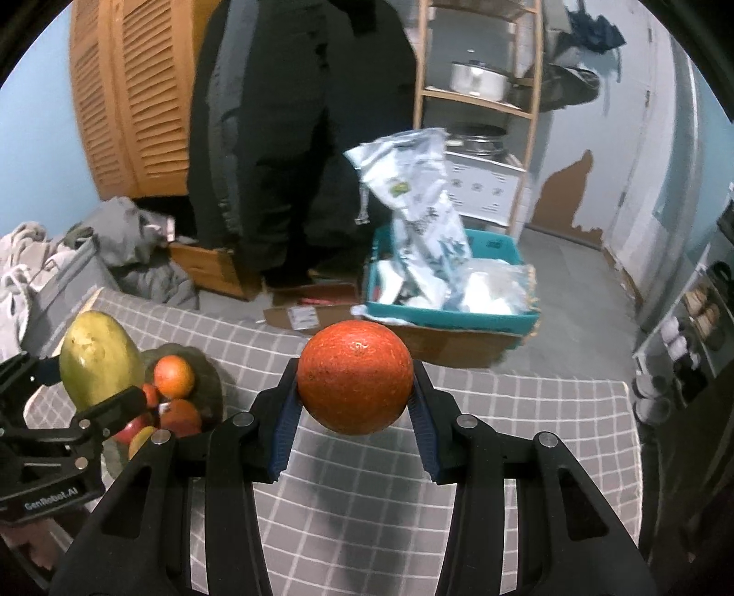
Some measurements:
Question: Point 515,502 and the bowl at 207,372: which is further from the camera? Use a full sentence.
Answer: Of point 515,502 and the bowl at 207,372, the camera is farther from the bowl at 207,372.

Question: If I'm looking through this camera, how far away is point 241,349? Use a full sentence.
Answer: In camera coordinates, point 241,349 has a depth of 404 millimetres.

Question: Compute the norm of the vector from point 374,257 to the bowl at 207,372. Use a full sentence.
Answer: A straight line from point 374,257 to the bowl at 207,372 would be 382 millimetres long.

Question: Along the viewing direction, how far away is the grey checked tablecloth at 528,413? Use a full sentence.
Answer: Looking through the camera, the grey checked tablecloth at 528,413 is about 327 millimetres away.

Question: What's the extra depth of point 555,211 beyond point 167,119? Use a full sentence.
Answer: Depth-wise, point 555,211 exceeds point 167,119 by 759 millimetres.

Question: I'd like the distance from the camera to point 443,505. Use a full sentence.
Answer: Point 443,505 lies at roughly 261 millimetres from the camera.

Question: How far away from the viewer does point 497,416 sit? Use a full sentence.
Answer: The camera sees point 497,416 at a depth of 331 millimetres.

